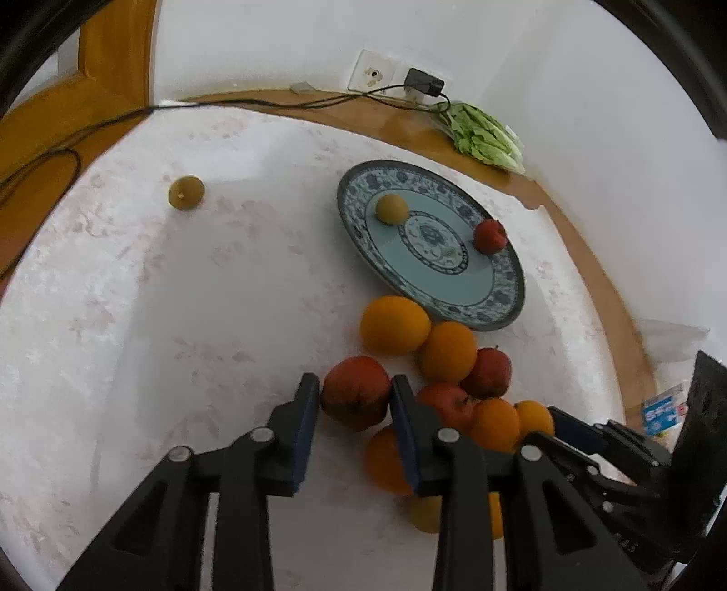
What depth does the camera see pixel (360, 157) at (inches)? ~10.2 inches.
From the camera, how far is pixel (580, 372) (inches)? ~8.4 inches.
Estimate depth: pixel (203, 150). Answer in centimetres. ~19.1 centimetres.
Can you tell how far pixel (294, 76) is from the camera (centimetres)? ~31.5 centimetres.
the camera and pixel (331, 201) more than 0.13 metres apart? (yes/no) Yes.
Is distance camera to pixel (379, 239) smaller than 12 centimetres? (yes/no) No.
